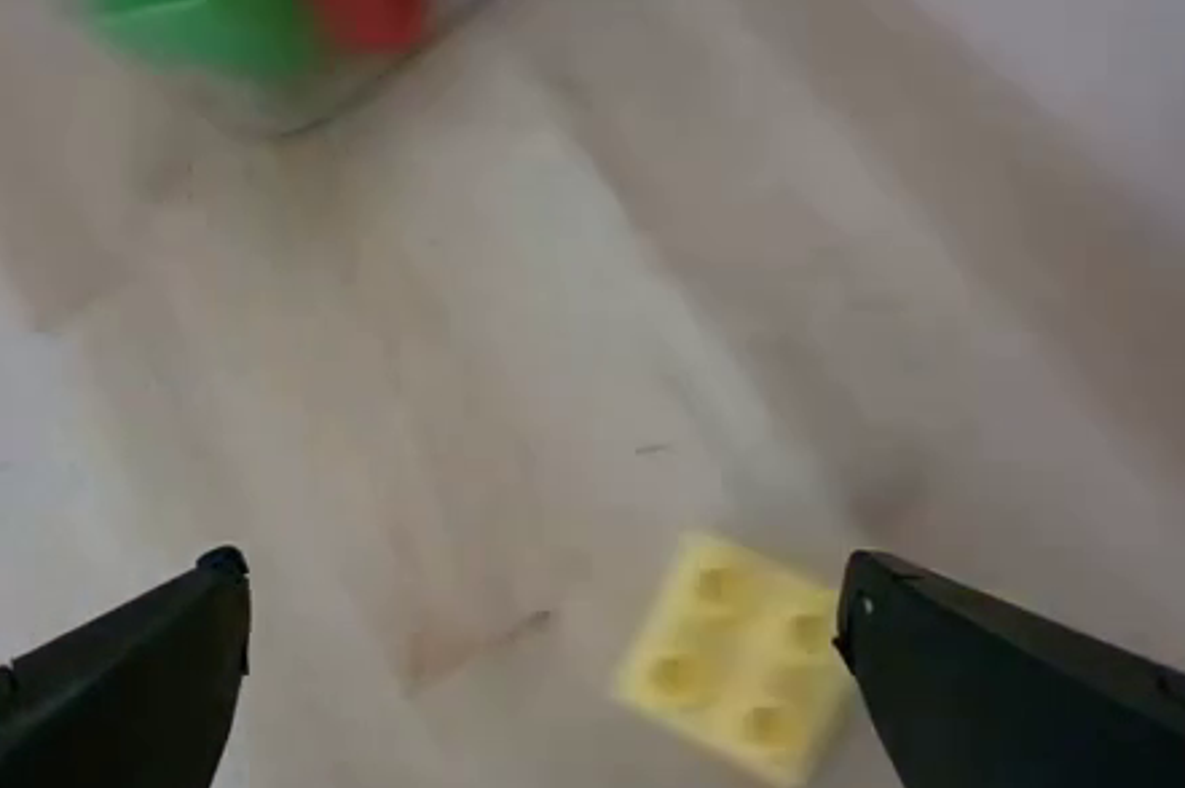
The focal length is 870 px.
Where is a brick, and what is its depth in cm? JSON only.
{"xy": [738, 658], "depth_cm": 15.3}
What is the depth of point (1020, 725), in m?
0.077
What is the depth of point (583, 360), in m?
0.176
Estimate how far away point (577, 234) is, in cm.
18.1
